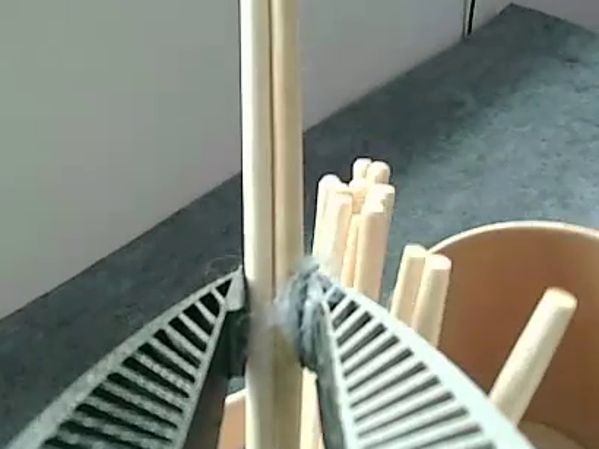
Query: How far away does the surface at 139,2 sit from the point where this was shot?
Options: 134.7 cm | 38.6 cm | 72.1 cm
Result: 38.6 cm
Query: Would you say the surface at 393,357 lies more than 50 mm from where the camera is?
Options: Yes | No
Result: Yes
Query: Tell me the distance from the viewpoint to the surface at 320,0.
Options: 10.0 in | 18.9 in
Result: 18.9 in
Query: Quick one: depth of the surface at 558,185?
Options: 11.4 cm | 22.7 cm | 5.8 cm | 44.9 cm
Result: 44.9 cm
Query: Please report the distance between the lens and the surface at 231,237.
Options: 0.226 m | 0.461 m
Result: 0.461 m
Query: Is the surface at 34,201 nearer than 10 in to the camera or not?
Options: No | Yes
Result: No
